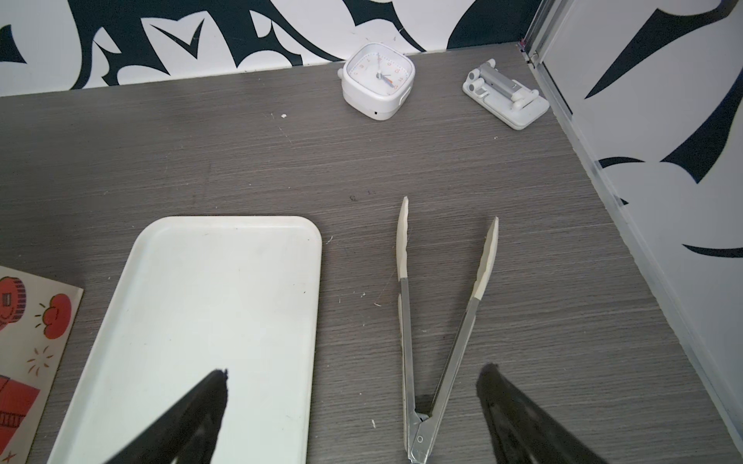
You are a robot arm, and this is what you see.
### Between saying the white tray at (209, 301) is on the photo's right and saying it is on the photo's left, which is accurate, the first or the second?
The second.

### Starting at the middle of the photo, does the path to the white tray at (209, 301) head away from or towards the right border?
Away from.

